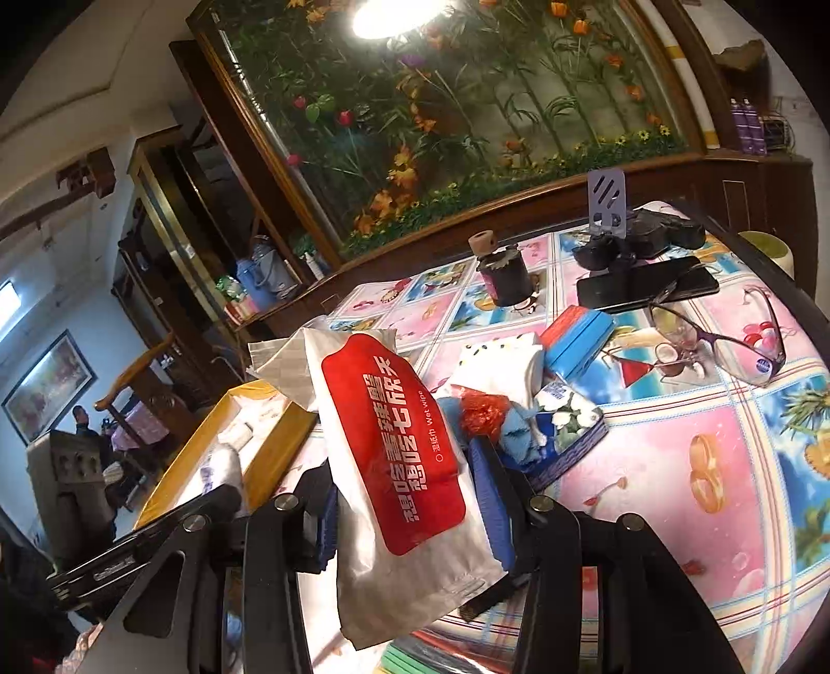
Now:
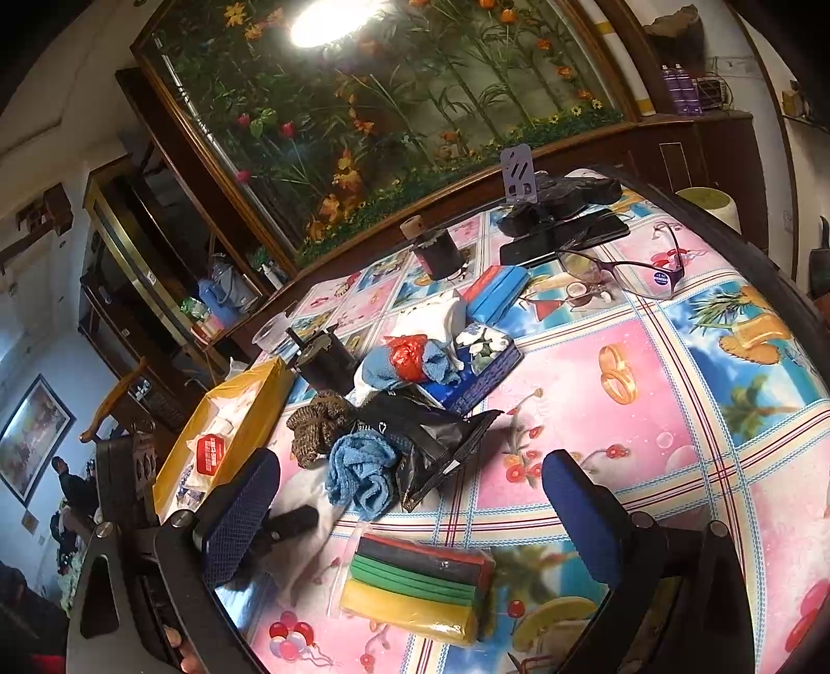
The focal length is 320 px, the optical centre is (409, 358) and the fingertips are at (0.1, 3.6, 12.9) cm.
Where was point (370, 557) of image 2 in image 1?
[410, 656]
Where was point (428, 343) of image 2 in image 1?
[510, 410]
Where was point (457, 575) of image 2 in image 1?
out of view
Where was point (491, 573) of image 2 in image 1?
out of view
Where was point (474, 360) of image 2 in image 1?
[558, 435]
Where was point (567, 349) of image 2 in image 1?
[656, 431]
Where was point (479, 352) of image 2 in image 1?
[564, 426]
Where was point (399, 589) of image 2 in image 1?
out of view
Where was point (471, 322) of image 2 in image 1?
[551, 377]
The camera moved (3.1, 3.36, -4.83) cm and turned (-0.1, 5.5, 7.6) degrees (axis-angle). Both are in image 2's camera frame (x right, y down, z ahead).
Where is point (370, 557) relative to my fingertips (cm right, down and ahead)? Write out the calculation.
Same point in image 1: (410, 656)
Lens distortion: too large to triangulate
Depth ≈ 15.1 cm
Right of the camera ≈ -2.2 cm
Down from the camera ≈ 11.0 cm
Offset = (right, down, depth) - fingertips = (-2.2, 11.0, 15.1) - (0.1, 3.6, 12.9) = (-2.3, 7.4, 2.2) cm
Between the fingers? no
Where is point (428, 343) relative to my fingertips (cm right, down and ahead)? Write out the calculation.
Same point in image 1: (510, 410)
Lens distortion: too large to triangulate
Depth ≈ 22.6 cm
Right of the camera = (x - centre x) × depth / focal length = (428 - 409) × 22.6 / 320 = 1.3 cm
Down from the camera = (y - centre y) × depth / focal length = (343 - 358) × 22.6 / 320 = -1.1 cm
Offset = (right, down, depth) - fingertips = (1.3, -1.1, 22.6) - (0.1, 3.6, 12.9) = (1.2, -4.7, 9.7) cm
Between the fingers? no
